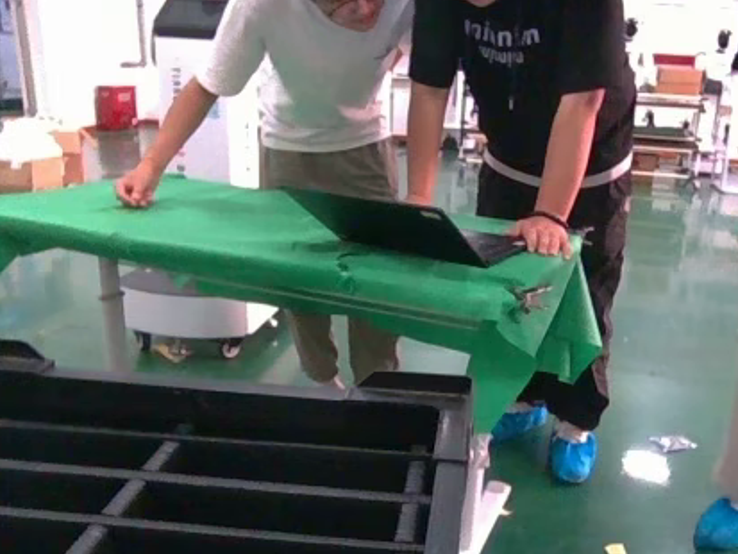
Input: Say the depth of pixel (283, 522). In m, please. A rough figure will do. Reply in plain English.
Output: Around 0.4 m.
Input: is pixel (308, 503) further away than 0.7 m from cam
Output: Nope
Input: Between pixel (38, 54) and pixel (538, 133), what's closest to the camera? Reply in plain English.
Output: Pixel (538, 133) is the nearer one.
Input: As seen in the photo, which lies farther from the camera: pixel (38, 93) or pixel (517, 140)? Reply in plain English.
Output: Pixel (38, 93), by depth.
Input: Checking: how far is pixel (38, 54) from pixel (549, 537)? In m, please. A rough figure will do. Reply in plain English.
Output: About 6.7 m apart.
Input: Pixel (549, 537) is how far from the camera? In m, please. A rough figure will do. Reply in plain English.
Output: Approximately 1.6 m.
